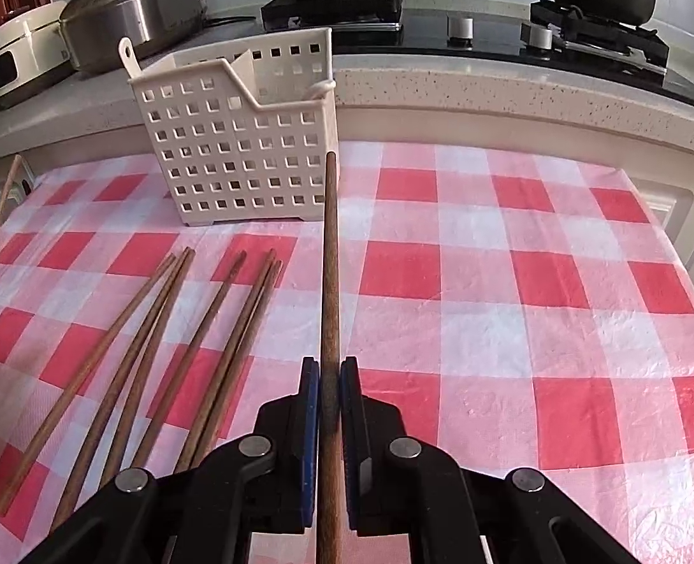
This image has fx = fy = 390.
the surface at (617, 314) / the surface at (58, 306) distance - 17.7 in
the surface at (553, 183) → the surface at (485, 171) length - 2.9 in
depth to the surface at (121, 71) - 22.1 in
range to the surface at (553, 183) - 14.0 in
